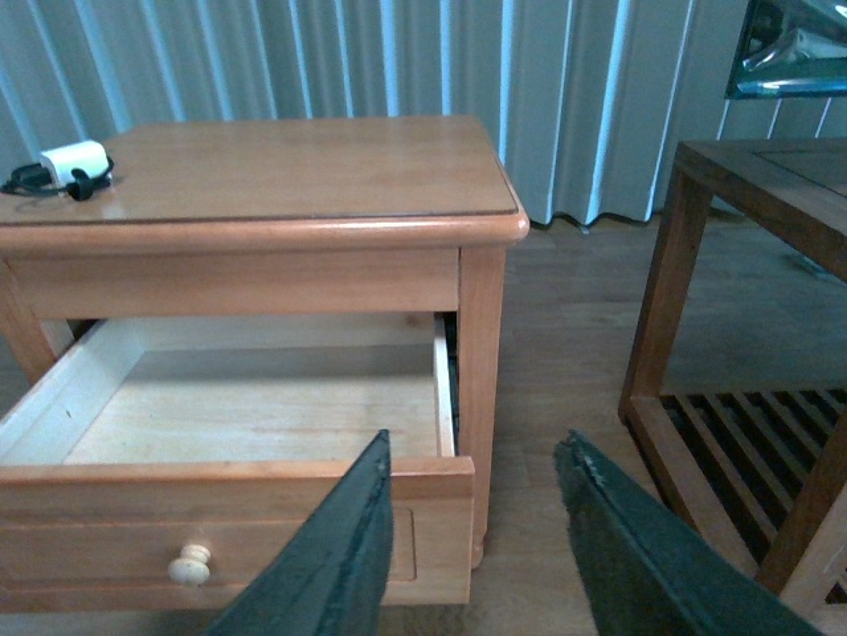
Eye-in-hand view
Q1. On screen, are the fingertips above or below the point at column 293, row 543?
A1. Above.

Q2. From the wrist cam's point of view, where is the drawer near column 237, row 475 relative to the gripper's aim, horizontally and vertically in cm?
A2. Left by 12.0 centimeters, then down by 16.5 centimeters.

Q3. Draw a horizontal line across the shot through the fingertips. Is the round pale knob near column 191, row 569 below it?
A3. Yes.

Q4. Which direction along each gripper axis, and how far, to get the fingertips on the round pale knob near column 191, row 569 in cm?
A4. Left by 15.6 centimeters, then down by 23.0 centimeters, then forward by 13.2 centimeters.

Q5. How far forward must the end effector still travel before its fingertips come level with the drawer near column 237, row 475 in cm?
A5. About 15.0 centimeters.

